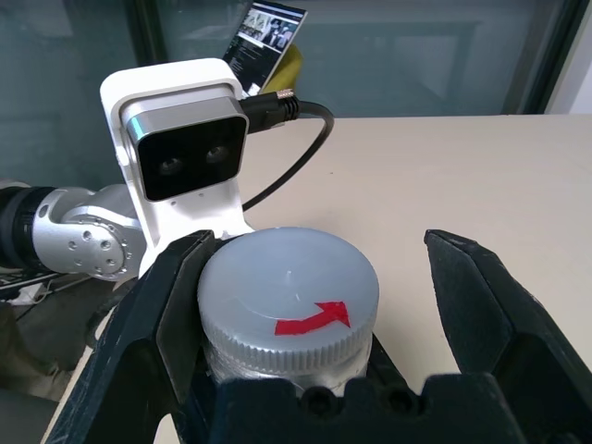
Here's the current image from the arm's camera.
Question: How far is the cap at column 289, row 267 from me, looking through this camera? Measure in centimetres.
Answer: 10.9 centimetres

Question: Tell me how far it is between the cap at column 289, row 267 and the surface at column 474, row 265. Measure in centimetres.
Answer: 5.1 centimetres

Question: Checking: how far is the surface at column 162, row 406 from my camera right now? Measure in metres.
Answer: 0.081 metres

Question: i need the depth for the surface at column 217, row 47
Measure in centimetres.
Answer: 106.3 centimetres

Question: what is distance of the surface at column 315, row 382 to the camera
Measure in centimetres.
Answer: 9.3 centimetres

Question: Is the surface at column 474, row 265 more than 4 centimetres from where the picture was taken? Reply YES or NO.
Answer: YES

